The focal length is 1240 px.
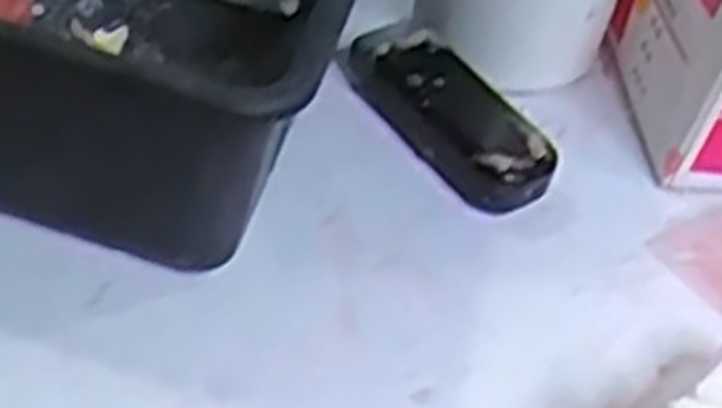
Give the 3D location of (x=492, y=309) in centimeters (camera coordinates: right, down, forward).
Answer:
(3.0, 2.4, 29.1)

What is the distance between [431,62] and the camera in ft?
1.055

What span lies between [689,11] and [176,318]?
0.483 feet

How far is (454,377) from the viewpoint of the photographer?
276mm

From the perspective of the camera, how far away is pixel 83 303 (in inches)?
10.64

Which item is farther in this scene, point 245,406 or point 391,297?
point 391,297

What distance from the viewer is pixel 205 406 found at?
256 millimetres

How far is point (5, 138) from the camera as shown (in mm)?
263

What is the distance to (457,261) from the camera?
11.78 inches

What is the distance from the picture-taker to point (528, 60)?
336 millimetres

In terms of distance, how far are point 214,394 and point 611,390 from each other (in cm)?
8.7

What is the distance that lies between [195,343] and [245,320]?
0.013m

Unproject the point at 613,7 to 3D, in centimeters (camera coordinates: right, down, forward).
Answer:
(6.6, -5.2, 33.7)

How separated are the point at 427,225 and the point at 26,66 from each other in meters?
0.109

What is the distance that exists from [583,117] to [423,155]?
53mm

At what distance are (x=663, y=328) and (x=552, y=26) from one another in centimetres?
8.4

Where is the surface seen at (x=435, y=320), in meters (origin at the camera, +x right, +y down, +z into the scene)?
(0.016, 0.026, 0.285)

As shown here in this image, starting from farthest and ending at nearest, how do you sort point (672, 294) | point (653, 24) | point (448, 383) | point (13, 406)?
point (653, 24), point (672, 294), point (448, 383), point (13, 406)

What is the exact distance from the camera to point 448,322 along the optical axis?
286mm

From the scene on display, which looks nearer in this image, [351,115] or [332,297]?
[332,297]

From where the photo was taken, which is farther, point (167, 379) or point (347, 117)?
point (347, 117)

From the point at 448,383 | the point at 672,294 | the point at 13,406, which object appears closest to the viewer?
the point at 13,406

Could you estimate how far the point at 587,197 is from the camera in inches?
12.72
